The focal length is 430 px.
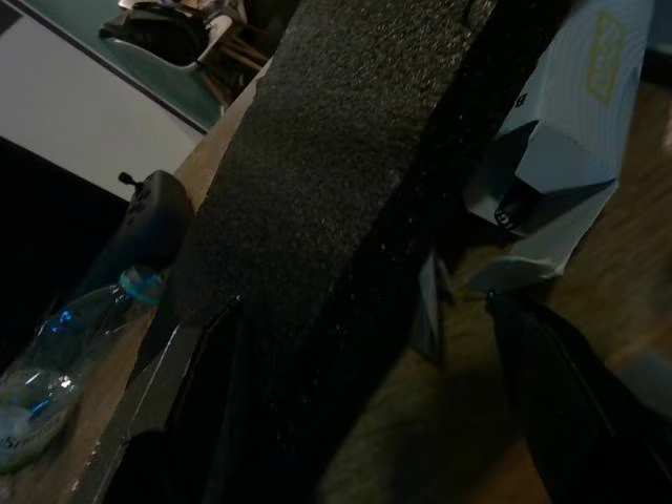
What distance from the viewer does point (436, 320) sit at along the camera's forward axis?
0.106m

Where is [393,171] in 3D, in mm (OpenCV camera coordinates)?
(13, -16, 94)

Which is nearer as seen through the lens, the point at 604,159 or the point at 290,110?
the point at 604,159

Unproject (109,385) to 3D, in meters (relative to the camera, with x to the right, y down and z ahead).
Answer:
(-0.129, 0.081, 0.243)

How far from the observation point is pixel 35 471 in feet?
0.840

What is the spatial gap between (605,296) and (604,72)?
5.2cm

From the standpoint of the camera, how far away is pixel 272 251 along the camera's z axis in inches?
4.72

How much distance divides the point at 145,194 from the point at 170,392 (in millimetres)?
303

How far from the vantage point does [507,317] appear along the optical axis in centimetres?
9.6

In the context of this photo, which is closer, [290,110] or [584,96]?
[584,96]

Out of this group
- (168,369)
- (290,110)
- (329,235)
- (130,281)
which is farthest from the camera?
(130,281)

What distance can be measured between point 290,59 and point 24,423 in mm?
277

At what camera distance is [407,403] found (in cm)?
10.9

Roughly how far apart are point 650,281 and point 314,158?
84 mm

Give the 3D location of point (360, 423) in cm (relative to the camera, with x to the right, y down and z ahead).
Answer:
(0.6, 4.6, 11.0)

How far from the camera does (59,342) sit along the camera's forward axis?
27.4 centimetres

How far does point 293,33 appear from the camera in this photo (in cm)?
18.8

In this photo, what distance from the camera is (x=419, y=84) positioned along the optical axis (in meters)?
0.098

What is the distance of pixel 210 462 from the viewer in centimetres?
7.5

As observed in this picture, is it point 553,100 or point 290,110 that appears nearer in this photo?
point 553,100

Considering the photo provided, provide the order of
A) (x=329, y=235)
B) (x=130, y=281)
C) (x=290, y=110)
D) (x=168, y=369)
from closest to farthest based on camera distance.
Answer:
1. (x=168, y=369)
2. (x=329, y=235)
3. (x=290, y=110)
4. (x=130, y=281)

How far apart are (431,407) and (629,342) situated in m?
0.045

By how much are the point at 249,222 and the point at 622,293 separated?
105 mm
